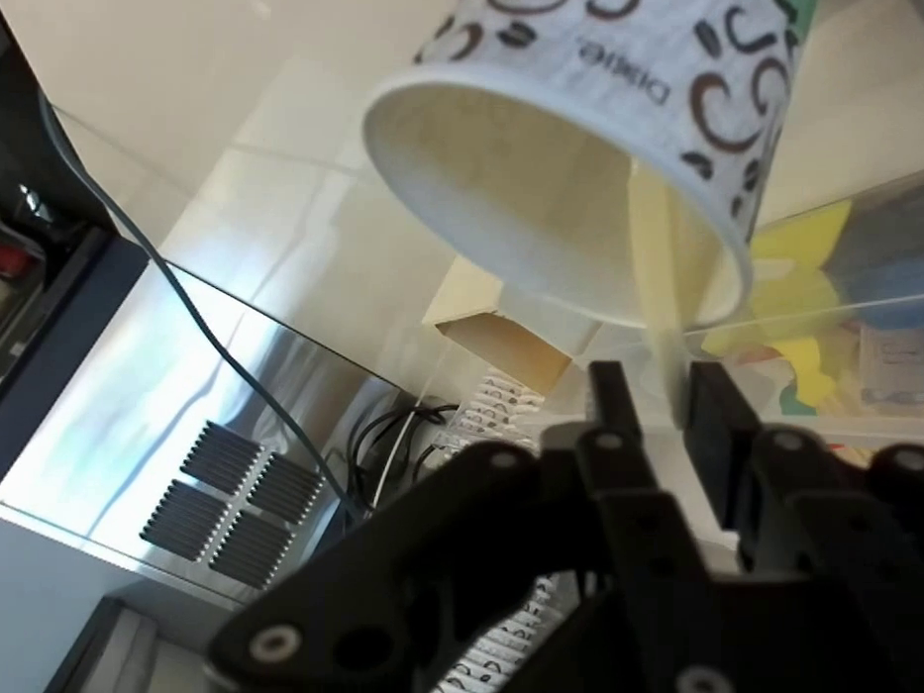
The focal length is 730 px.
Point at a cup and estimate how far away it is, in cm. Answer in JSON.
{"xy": [578, 77], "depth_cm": 11.6}
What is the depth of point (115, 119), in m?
0.627
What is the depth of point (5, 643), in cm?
142.0
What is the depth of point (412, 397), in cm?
135.2
